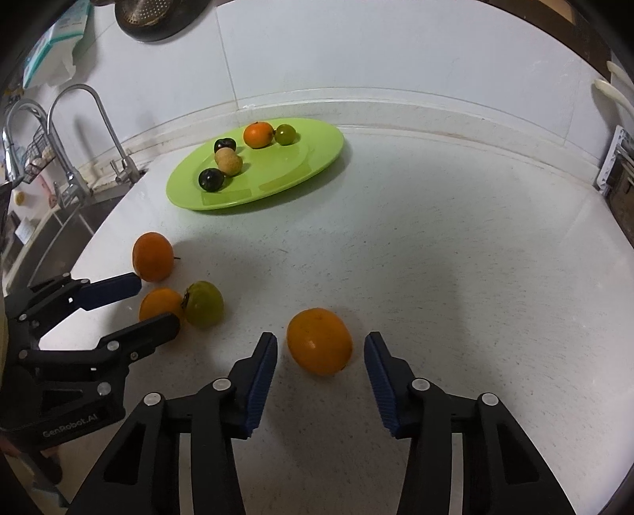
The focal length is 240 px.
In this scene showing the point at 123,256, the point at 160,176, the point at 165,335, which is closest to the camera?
the point at 165,335

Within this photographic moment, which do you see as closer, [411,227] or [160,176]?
[411,227]

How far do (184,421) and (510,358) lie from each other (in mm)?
172

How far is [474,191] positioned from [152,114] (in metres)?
0.560

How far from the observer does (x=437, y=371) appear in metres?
0.118

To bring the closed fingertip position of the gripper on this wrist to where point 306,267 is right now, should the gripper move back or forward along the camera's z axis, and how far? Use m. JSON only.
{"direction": "forward", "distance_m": 0.041}

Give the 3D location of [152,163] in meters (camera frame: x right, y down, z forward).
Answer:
(-0.338, -0.220, 0.369)

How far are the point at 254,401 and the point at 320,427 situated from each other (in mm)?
55

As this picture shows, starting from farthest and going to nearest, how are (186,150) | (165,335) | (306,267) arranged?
(186,150)
(306,267)
(165,335)

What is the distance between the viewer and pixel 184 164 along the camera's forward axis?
0.271 m

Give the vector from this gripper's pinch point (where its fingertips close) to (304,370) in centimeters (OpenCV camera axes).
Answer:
(-1.0, 1.8, -0.1)

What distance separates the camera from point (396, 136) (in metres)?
0.291

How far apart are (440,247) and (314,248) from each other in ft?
0.316

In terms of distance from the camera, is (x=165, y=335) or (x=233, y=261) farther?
(x=233, y=261)

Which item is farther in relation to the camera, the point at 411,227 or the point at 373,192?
the point at 373,192

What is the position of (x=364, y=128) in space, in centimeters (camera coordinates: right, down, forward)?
(6.6, -21.4, 31.4)

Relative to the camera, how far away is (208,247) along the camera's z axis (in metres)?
0.193

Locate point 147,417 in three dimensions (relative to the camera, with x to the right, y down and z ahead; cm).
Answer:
(-5.3, 4.5, 5.1)

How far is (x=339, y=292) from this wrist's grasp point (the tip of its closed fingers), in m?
0.037

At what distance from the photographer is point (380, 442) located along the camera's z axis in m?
0.100

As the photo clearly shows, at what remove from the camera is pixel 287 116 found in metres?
0.321

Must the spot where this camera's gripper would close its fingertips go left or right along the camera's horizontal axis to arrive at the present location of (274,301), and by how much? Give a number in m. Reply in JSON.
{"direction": "left", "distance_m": 0.031}

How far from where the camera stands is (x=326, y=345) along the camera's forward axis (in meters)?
0.110

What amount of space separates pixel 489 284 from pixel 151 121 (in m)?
0.594

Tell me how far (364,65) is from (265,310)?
1.125ft

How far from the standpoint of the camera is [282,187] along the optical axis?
0.196 metres

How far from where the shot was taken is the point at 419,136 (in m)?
0.291
